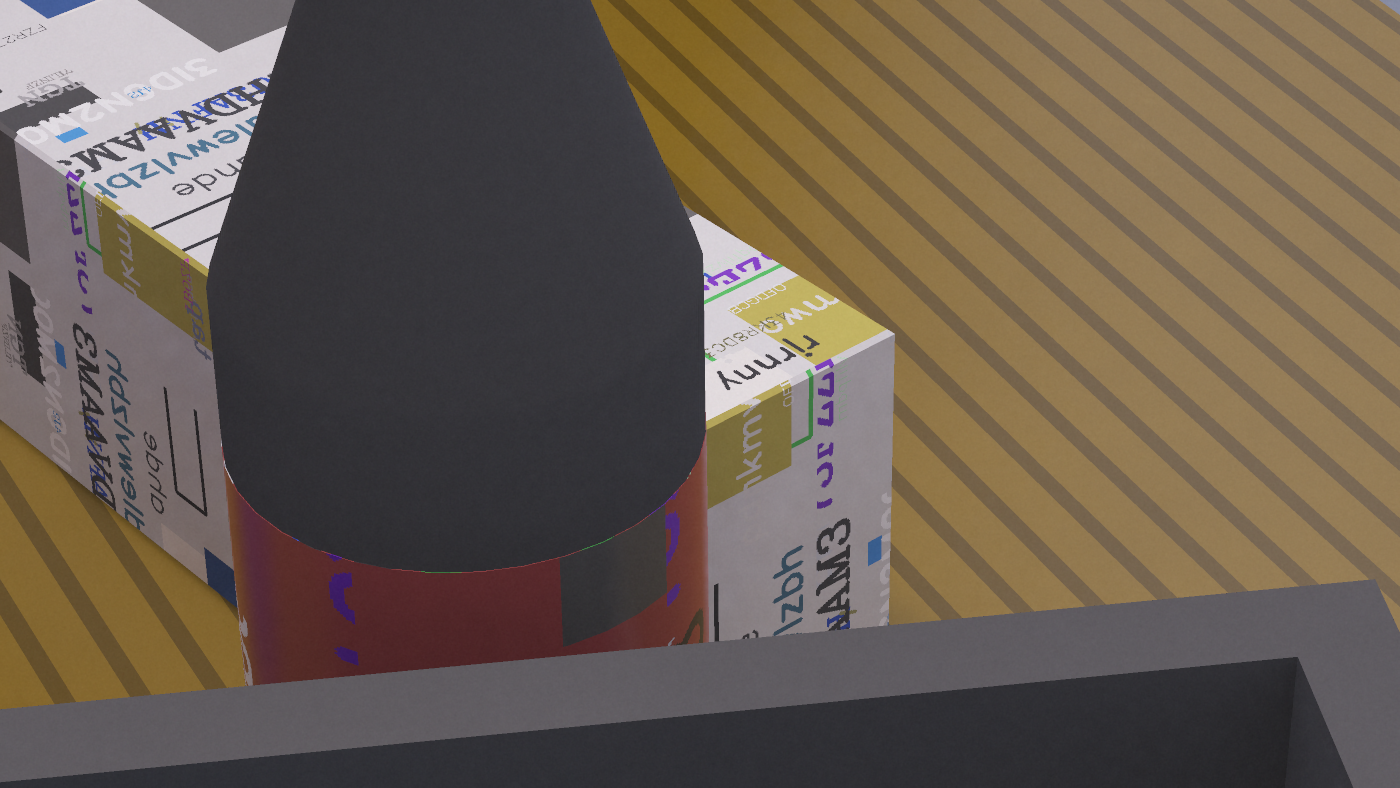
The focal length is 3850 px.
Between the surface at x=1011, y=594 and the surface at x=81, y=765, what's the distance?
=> 252 millimetres
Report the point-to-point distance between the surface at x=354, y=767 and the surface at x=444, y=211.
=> 64 millimetres
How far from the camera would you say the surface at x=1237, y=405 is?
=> 680 millimetres
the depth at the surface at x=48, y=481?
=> 665 millimetres
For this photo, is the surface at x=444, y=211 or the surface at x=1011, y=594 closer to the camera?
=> the surface at x=444, y=211
